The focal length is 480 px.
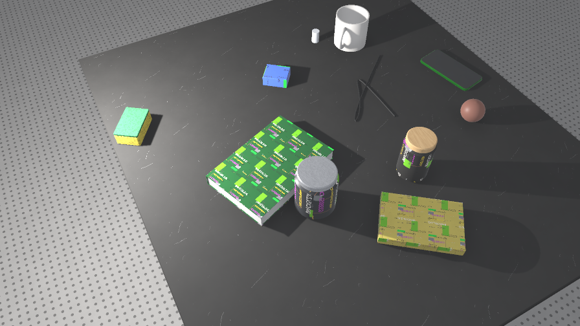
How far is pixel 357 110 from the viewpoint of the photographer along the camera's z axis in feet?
3.950

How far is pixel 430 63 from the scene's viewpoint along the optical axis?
1301 millimetres

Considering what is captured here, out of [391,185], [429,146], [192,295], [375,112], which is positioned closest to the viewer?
[192,295]

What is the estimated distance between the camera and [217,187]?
1040 millimetres

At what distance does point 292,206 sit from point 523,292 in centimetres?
47.8

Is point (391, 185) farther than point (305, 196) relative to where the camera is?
Yes

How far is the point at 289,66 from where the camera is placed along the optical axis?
126.4 cm

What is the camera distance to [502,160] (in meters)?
1.104

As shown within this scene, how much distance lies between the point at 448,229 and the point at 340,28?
2.081 feet

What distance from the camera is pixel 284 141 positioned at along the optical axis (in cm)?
109.8

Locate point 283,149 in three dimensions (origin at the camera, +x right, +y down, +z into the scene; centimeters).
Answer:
(-1.4, -3.0, 108.4)

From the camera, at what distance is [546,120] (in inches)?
46.48

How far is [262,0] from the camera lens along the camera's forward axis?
8.576 feet

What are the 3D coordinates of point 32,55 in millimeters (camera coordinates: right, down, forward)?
(-1262, -527, 2329)

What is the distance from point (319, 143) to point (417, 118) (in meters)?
0.275

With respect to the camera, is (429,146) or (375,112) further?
(375,112)

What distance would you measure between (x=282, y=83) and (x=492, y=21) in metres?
1.733
